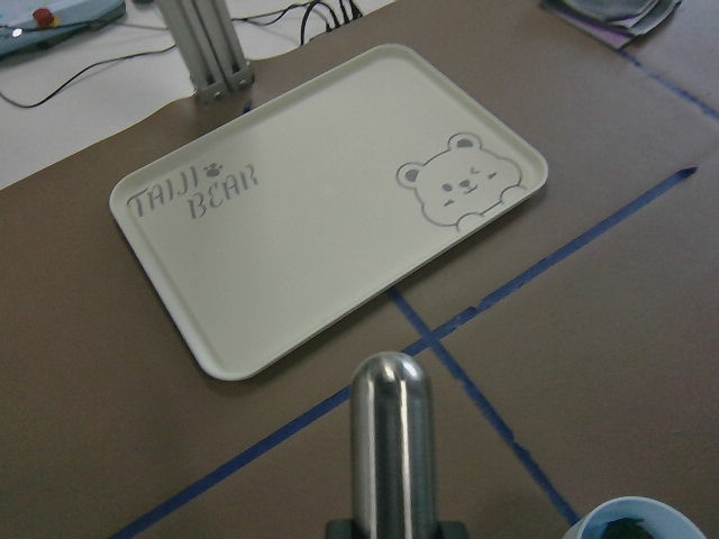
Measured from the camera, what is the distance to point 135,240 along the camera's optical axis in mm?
481

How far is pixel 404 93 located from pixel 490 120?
3.85 inches

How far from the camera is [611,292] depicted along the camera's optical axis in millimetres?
406

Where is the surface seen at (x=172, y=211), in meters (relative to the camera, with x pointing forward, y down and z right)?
(0.501, -0.058, -0.180)

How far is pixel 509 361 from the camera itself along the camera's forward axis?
0.387 m

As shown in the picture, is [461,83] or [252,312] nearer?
[252,312]

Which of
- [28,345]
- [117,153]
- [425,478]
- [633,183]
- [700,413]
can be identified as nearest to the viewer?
[425,478]

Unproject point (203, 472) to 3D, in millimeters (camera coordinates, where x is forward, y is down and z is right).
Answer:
(399, 153, -119)

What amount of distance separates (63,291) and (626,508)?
451mm

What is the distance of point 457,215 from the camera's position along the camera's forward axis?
1.548 ft

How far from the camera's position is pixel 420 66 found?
58.2cm

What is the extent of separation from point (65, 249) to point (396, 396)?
410 millimetres

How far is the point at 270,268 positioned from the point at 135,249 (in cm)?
12.9

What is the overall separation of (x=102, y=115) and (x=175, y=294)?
35.7 centimetres

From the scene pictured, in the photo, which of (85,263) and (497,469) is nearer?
(497,469)

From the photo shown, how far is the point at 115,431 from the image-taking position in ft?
1.357

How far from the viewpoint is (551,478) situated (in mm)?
367

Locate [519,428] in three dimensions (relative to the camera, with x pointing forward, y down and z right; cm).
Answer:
(37.7, 11.2, 11.5)

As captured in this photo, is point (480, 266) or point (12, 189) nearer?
point (480, 266)

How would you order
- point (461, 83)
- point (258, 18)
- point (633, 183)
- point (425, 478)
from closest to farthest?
point (425, 478) → point (633, 183) → point (461, 83) → point (258, 18)

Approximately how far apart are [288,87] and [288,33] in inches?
5.97

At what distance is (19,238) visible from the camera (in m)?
0.468

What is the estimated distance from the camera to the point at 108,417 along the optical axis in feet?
1.371
